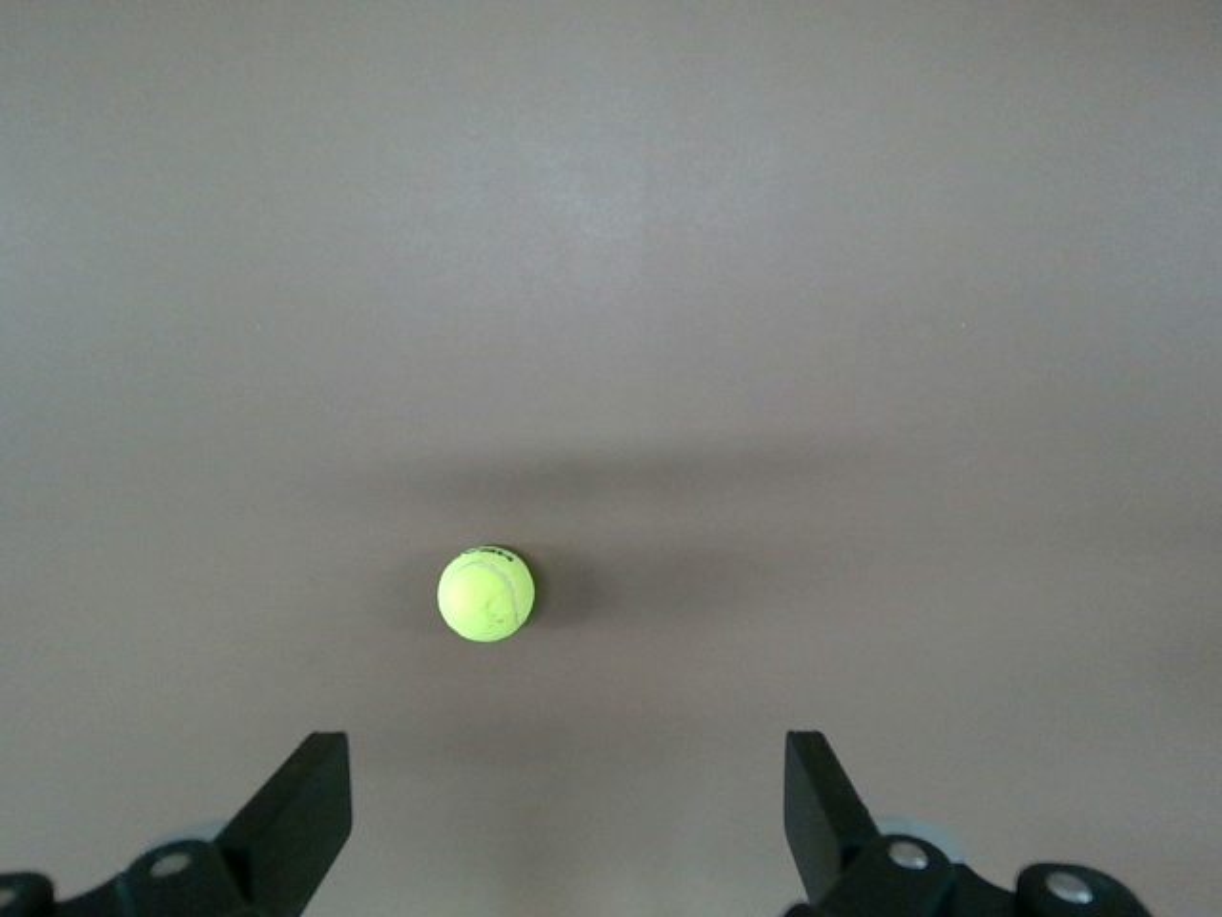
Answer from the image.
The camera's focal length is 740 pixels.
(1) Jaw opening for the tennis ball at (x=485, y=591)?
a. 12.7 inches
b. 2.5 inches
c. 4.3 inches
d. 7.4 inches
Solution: b
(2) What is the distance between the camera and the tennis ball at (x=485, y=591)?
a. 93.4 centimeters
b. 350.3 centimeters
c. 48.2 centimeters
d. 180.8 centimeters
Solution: c
